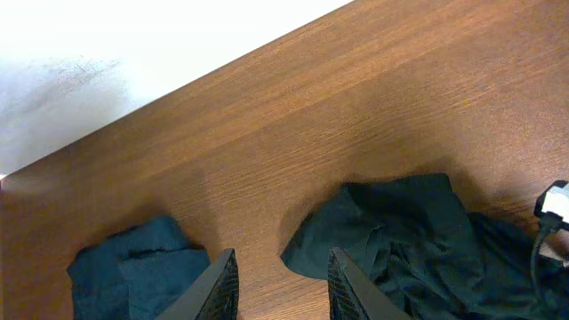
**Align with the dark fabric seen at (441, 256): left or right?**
Right

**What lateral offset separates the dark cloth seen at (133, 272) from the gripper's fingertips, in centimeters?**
Left by 23 centimeters

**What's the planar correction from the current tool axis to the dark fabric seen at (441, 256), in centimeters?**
Right by 19 centimeters / down by 18 centimeters

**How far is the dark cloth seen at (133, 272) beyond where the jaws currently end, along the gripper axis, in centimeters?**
Approximately 24 centimeters

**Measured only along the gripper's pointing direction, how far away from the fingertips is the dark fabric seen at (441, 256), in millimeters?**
Approximately 186 millimeters

